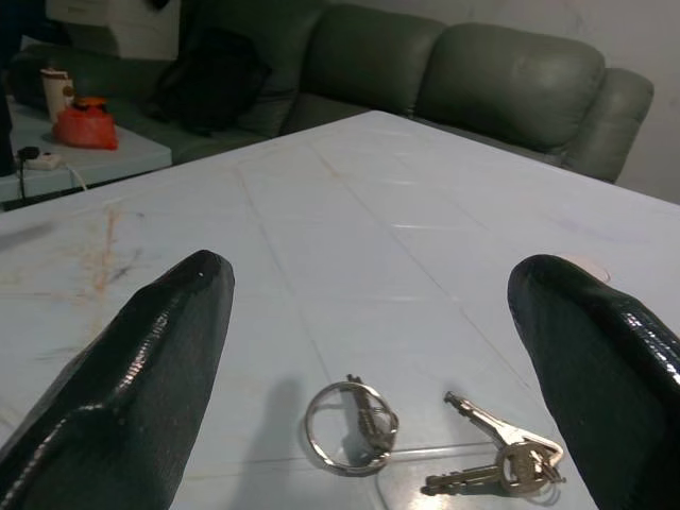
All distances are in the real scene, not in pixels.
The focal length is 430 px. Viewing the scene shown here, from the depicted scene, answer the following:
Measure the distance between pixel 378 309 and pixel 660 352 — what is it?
0.220 meters

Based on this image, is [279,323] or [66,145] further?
[66,145]

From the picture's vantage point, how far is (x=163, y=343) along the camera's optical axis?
0.065 meters

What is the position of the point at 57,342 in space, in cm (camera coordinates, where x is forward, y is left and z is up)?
(21.0, 13.6, -4.5)

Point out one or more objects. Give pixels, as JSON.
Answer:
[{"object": "wire ring", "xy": [351, 425]}]

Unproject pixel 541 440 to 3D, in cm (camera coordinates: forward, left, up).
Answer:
(20.4, -9.5, -9.1)

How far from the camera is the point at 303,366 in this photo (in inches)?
8.83

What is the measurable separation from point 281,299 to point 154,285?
196mm

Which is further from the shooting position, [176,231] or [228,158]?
[228,158]

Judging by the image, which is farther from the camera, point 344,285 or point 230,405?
point 344,285

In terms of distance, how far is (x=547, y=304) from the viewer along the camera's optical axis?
0.086 meters

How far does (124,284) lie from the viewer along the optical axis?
256mm

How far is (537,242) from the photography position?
0.428m

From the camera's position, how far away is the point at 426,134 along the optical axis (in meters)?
0.771

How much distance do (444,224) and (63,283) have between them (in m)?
0.316

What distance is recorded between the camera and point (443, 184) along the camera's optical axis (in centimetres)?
53.3

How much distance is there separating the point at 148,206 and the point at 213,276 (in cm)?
29.0

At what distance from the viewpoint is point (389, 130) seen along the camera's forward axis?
0.748 meters
